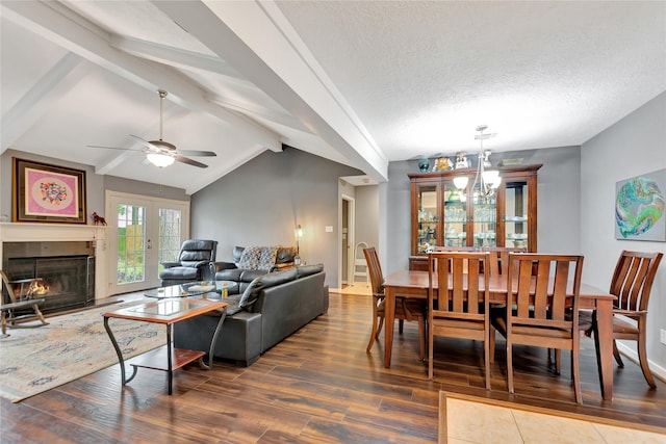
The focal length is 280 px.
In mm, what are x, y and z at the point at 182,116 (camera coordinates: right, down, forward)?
(-2566, -1794, 4844)

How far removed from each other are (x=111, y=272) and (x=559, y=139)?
7.92 meters

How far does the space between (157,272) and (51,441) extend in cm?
540

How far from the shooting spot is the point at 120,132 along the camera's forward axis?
187 inches

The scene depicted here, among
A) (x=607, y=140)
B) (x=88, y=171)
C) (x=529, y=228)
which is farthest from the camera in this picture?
(x=88, y=171)

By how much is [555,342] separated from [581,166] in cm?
315

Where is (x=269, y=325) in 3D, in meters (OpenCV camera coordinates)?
(-0.66, 1.07, 2.91)

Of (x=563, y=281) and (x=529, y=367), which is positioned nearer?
(x=563, y=281)

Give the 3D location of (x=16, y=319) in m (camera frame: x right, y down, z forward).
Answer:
(-3.94, 1.22, 3.53)

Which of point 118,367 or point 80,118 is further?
point 80,118

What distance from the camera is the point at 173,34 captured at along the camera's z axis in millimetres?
2475

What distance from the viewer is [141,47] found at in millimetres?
2887

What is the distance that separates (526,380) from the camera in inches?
95.3

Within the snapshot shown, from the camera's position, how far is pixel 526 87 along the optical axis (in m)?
2.49

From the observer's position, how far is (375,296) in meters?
3.08

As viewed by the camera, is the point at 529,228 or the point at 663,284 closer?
the point at 663,284

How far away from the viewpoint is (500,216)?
13.8 feet

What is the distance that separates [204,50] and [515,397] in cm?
385

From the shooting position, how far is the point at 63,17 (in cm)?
261

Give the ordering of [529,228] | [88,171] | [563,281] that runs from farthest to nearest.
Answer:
[88,171] > [529,228] > [563,281]

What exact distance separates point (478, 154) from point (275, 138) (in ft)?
13.0

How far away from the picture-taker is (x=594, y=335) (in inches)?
90.7

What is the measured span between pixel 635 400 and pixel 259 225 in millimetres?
6352
